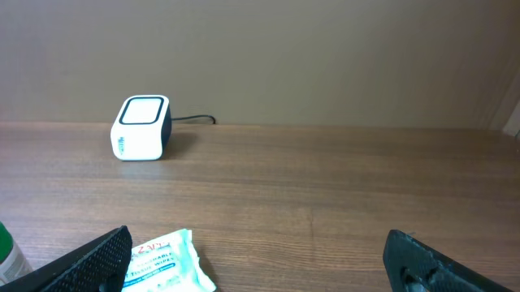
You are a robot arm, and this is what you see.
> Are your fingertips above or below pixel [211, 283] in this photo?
In the photo, the fingertips are above pixel [211, 283].
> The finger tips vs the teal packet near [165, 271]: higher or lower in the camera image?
The finger tips are higher in the camera image.
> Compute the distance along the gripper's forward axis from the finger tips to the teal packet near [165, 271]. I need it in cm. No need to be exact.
The teal packet near [165, 271] is 10cm ahead.
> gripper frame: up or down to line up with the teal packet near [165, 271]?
Move down.
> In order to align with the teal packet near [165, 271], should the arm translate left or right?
Left, that's it.
